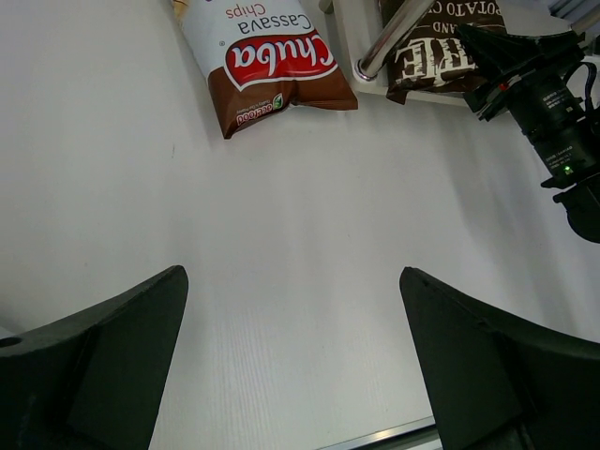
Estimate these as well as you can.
Find which of the spot at pixel (434, 121) and the spot at pixel (215, 79) lies farther from the camera.
Answer: spot at pixel (434, 121)
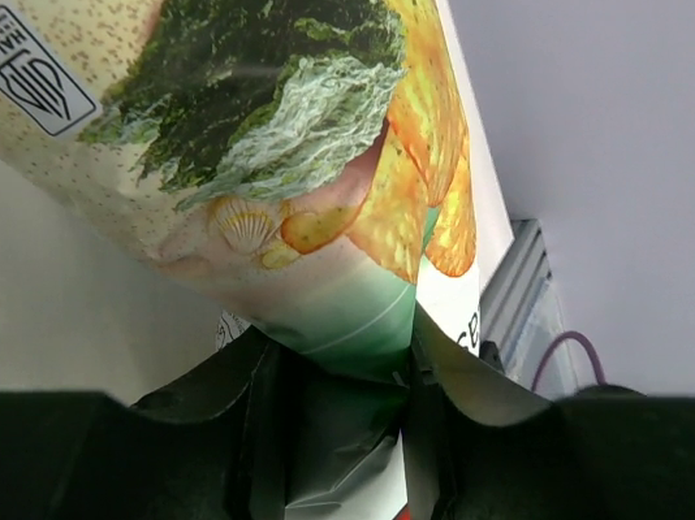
Find which of the spot at pixel (240, 477) and the spot at pixel (103, 260) lies farther from the camera.
Answer: spot at pixel (103, 260)
